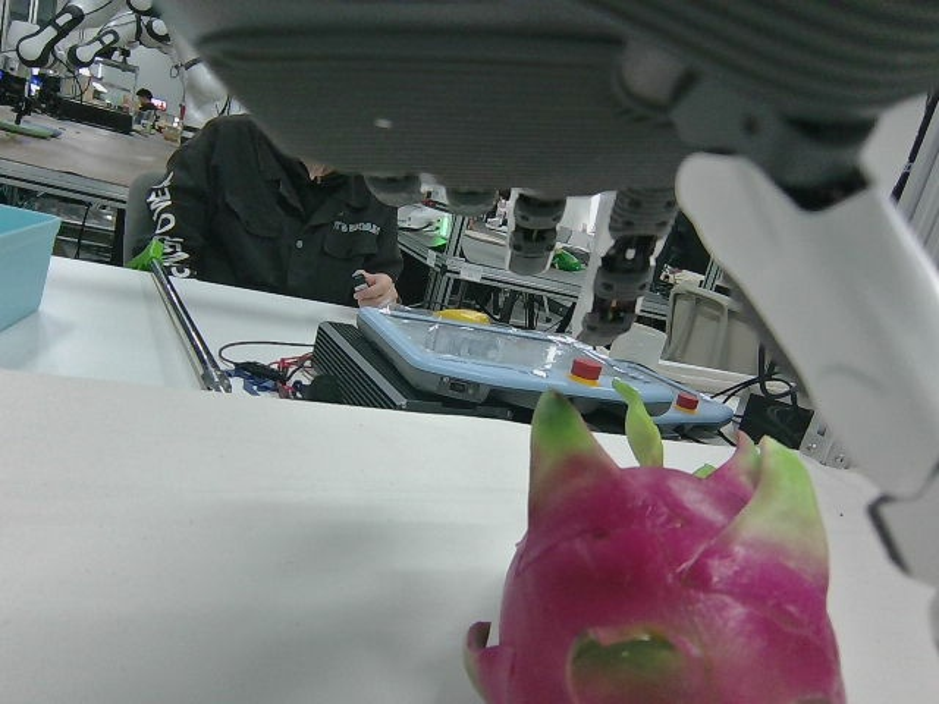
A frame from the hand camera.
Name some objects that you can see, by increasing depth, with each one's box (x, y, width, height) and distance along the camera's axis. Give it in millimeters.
- pink dragon fruit: [465, 393, 380, 311]; 164 mm
- light blue bin: [0, 205, 60, 125]; 668 mm
- gray chair: [120, 172, 44, 92]; 1287 mm

